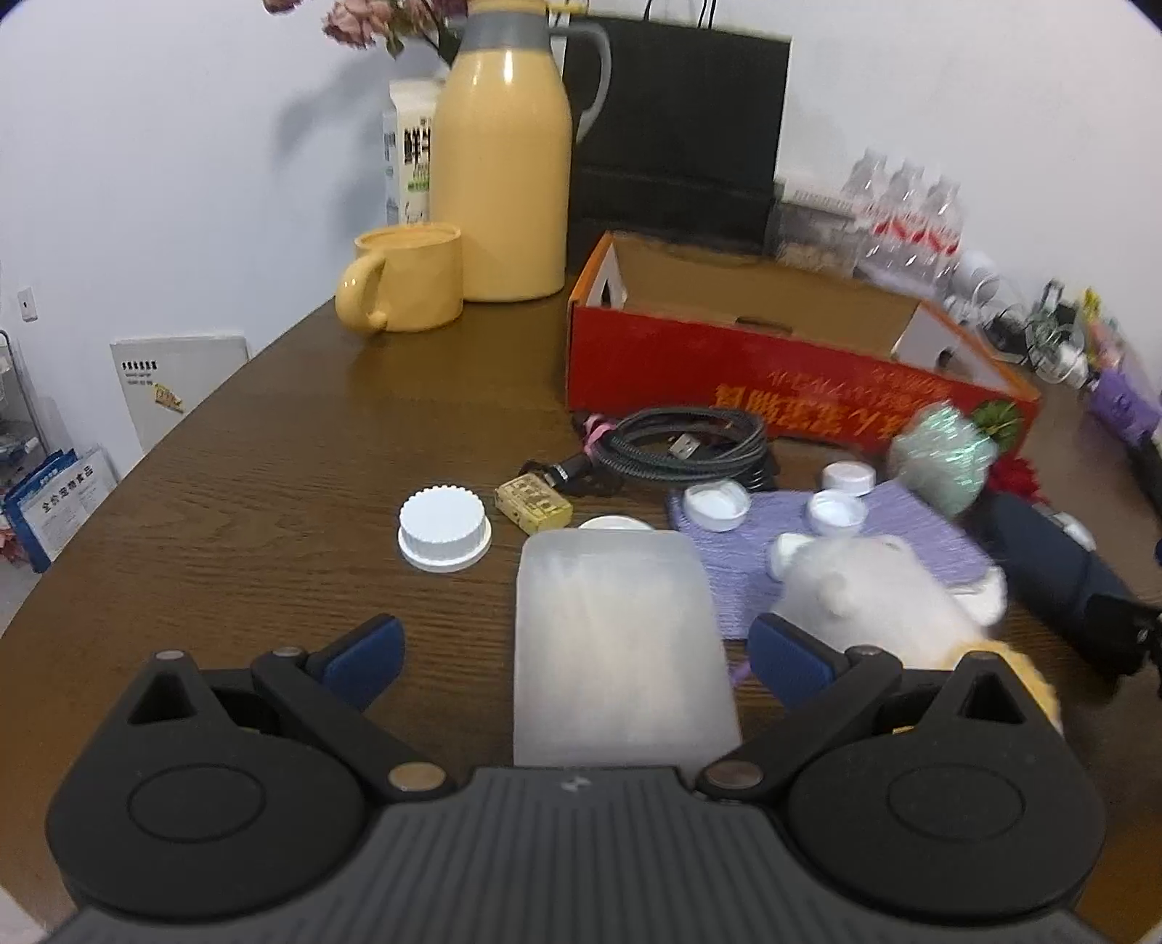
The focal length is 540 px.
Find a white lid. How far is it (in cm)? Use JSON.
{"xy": [444, 520], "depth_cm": 22.1}
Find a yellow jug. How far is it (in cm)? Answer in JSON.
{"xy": [509, 159], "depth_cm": 41.8}
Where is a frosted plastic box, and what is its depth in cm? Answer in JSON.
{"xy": [617, 638], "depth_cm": 15.4}
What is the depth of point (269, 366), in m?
0.37
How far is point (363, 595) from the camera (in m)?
0.21
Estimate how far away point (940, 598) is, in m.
0.15
